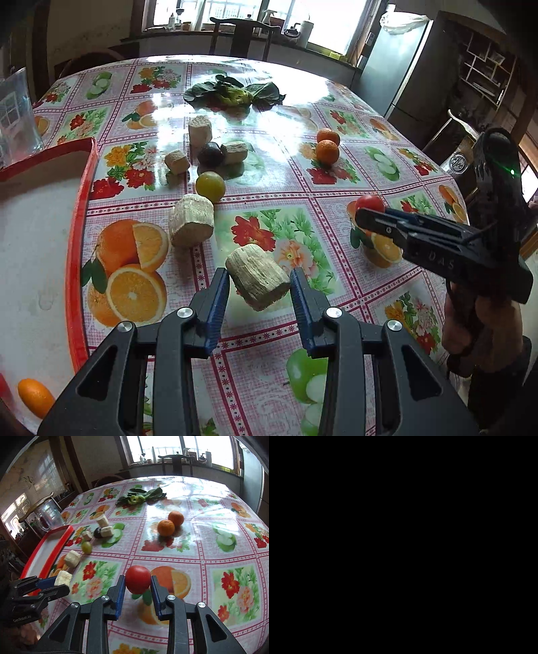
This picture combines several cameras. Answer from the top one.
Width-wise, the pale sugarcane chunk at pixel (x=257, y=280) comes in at 2.7 cm.
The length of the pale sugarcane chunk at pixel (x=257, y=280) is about 3.8 cm.
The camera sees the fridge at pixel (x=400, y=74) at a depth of 89.3 cm.
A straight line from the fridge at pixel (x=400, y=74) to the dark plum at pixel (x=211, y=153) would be 154.7 cm long.
